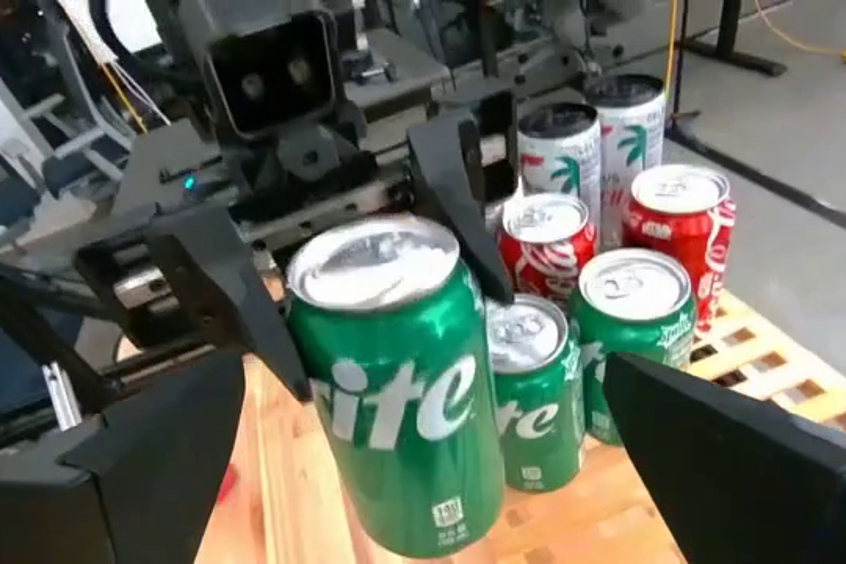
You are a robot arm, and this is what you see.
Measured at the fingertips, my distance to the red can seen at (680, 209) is 265 mm.
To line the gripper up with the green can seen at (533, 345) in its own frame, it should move 63 mm right and 66 mm down.
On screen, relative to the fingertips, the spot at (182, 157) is higher.
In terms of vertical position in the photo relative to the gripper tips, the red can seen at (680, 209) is further up.
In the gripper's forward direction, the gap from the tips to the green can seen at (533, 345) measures 136 mm.
